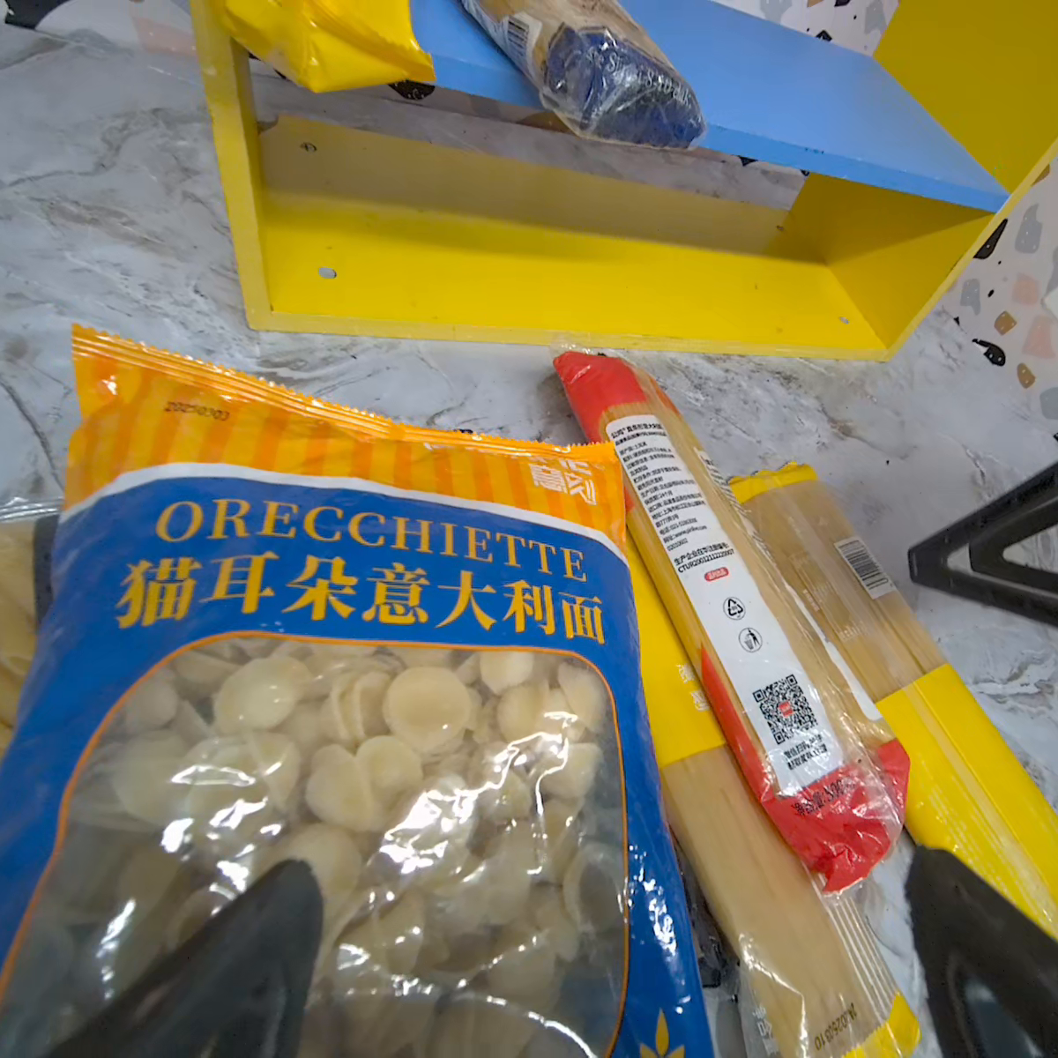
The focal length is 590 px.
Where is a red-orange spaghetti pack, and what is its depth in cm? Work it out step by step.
Pixel: (818, 755)
Endpoints: (565, 353), (882, 857)
Apparent size = sqrt((882 - 565)**2 + (857 - 353)**2) = 595 px
True size ~ 28.0 cm
Depth = focal length * true size / apparent size = 590 * 28.0 / 595 = 27.8 cm
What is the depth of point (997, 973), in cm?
7.2
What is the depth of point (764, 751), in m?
0.251
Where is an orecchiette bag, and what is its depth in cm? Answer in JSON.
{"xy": [337, 674], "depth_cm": 14.9}
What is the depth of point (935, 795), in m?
0.292
